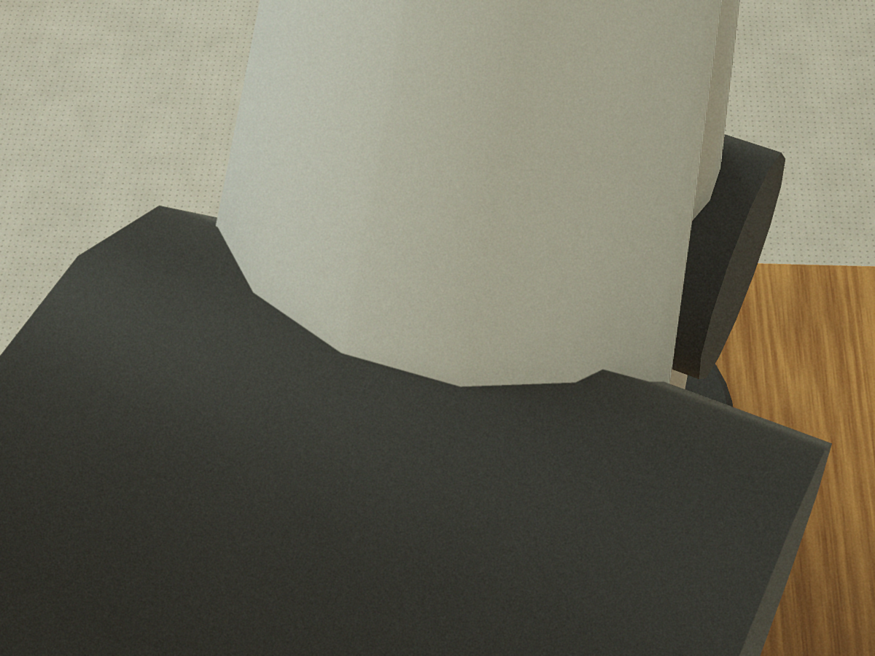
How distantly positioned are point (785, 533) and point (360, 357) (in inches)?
2.60

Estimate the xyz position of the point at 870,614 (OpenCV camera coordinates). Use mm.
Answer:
(215, 142, 828)

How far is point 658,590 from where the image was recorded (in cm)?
22.1

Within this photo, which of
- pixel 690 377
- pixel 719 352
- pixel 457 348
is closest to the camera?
pixel 457 348

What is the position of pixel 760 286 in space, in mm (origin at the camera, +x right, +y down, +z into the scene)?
(184, -23, 951)

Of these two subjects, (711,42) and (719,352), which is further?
(719,352)

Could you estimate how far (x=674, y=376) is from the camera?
79.2 centimetres

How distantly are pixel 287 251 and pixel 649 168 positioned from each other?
0.194 feet

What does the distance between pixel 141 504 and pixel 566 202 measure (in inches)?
3.07

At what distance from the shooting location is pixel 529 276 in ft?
0.82

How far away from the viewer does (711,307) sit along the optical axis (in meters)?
0.69

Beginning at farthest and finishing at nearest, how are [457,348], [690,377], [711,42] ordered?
[690,377], [711,42], [457,348]

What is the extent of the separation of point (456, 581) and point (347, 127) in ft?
0.24

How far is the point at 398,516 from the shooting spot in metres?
0.23

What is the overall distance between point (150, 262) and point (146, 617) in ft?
0.19

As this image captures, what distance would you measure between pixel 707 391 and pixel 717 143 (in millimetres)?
240

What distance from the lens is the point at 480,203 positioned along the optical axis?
249 mm

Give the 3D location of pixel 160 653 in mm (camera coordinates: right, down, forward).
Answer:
(-38, 45, 231)

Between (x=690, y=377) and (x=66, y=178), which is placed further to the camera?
(x=66, y=178)

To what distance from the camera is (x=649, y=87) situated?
0.872 feet

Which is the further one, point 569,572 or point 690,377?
point 690,377

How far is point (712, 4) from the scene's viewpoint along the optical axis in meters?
0.29

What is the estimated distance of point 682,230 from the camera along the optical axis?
280 millimetres
